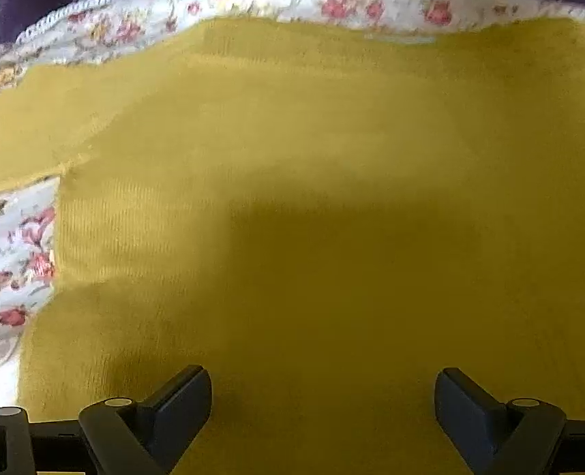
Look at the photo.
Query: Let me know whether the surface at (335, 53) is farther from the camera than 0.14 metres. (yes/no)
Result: yes
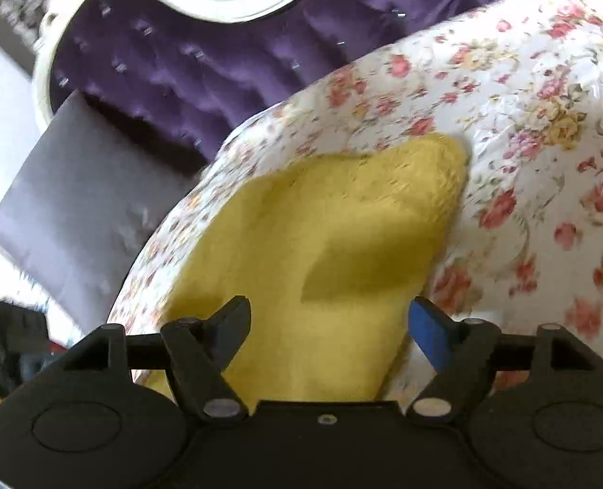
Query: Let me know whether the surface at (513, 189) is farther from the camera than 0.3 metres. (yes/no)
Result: no
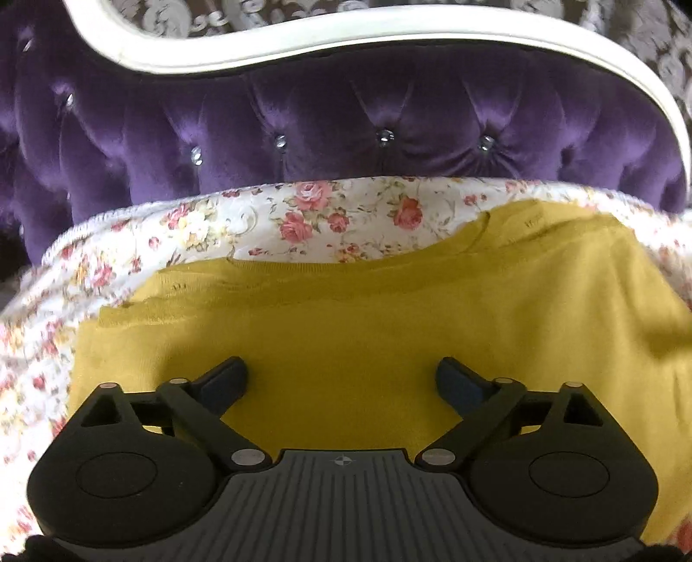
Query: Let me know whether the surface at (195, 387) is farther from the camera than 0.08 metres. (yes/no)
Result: yes
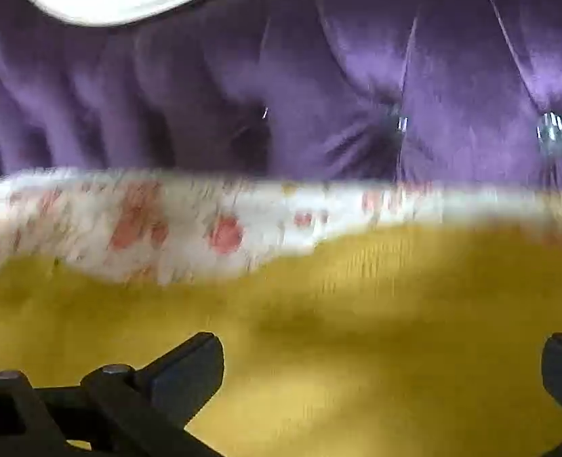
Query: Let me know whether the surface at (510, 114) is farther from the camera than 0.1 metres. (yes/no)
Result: yes
